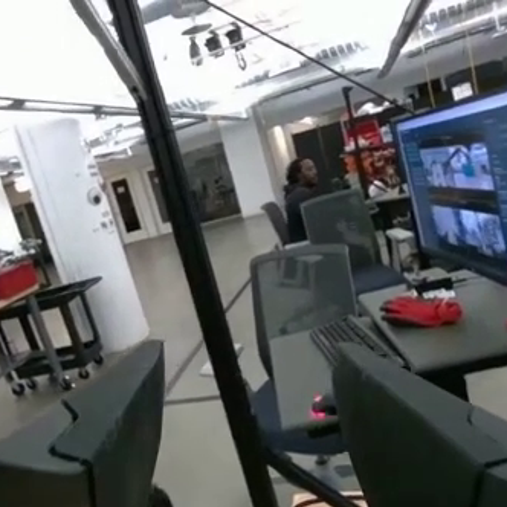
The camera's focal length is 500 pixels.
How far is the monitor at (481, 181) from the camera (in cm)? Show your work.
True size ~ 41.4 cm
Endpoints: (463, 101), (505, 284)
Apparent size = sqrt((505 - 463)**2 + (284 - 101)**2) = 188 px
Depth = focal length * true size / apparent size = 500 * 41.4 / 188 = 110.1 cm
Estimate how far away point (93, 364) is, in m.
4.769
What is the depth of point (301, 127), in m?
5.378
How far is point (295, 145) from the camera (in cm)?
542.2
